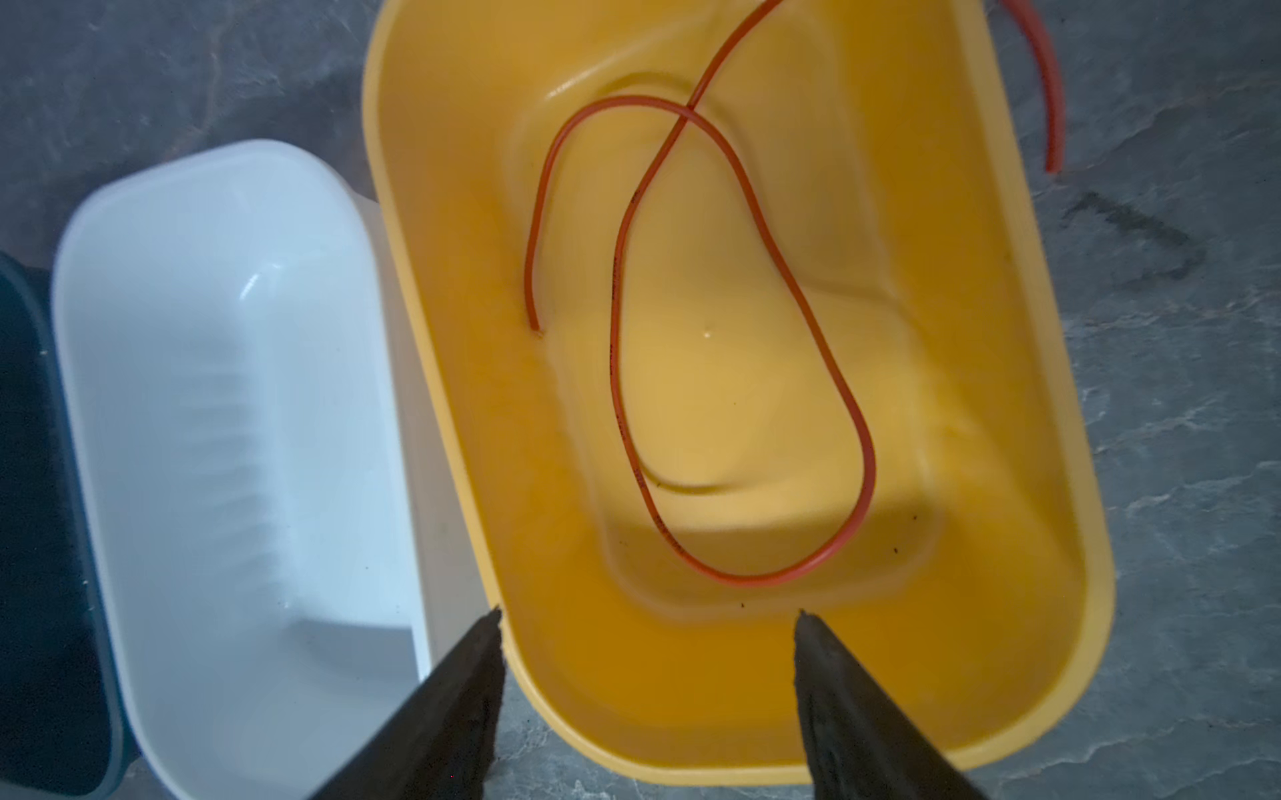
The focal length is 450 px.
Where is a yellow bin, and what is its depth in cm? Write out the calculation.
Pixel: (1005, 415)
Opposite edges: (445, 438), (1054, 298)
Apparent size = sqrt((1054 - 445)^2 + (438 - 298)^2) = 625 px
True size: about 16.2 cm
Depth = focal length * true size / apparent size = 450 * 16.2 / 625 = 11.7 cm
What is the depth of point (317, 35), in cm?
21.8
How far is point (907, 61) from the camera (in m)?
0.121
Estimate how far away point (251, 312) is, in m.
0.233
